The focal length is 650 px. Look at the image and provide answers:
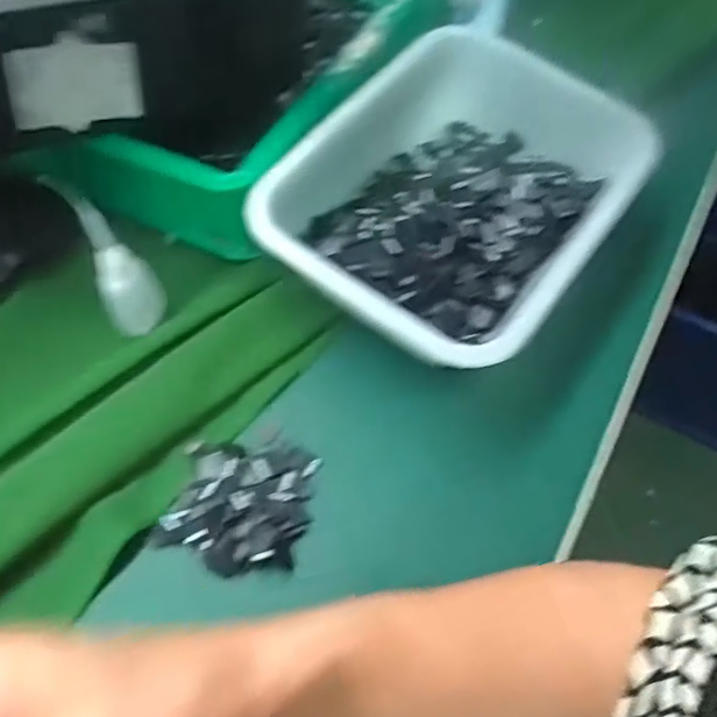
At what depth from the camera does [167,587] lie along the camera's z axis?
350 millimetres

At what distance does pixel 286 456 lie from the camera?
0.383 m

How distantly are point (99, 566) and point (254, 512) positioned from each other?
0.283 ft

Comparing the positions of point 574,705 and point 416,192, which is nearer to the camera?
point 574,705

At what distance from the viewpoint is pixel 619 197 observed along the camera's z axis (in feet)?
1.362

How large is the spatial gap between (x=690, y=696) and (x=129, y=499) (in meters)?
0.283

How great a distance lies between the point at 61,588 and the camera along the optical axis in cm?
33.8

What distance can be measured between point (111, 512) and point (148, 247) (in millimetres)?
206

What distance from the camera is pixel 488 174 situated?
1.594 feet

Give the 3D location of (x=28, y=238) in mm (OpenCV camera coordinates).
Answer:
(-229, -84, 451)

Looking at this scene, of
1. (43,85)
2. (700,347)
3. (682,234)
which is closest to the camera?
(43,85)

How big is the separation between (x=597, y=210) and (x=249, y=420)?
0.258m

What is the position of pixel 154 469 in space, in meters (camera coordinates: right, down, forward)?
(-0.117, 0.064, 0.372)

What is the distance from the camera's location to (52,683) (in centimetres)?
16.7

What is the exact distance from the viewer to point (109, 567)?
350 millimetres

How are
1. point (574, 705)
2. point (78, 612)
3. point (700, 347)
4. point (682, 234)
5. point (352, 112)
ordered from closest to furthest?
point (574, 705) → point (78, 612) → point (352, 112) → point (682, 234) → point (700, 347)

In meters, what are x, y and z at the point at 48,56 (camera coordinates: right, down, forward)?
(-0.174, -0.170, 0.365)

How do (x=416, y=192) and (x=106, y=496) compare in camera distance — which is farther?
(x=416, y=192)

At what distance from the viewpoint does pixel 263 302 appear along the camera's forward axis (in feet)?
1.374

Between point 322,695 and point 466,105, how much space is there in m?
0.444

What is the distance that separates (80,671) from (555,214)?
405 mm

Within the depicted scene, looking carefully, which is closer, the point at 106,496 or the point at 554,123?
the point at 106,496

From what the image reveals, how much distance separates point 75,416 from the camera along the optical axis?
0.380 metres
